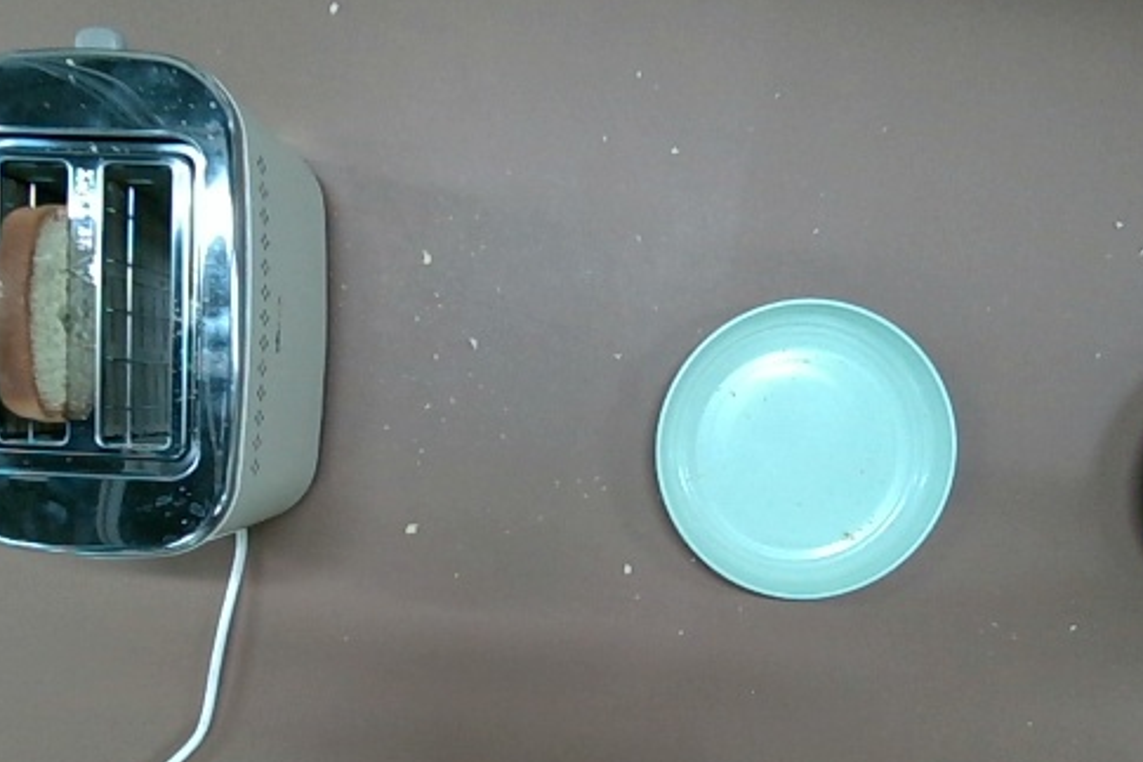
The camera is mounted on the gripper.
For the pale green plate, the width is 199 mm.
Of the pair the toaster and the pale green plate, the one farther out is the pale green plate.
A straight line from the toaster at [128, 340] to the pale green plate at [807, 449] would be 422 mm long.
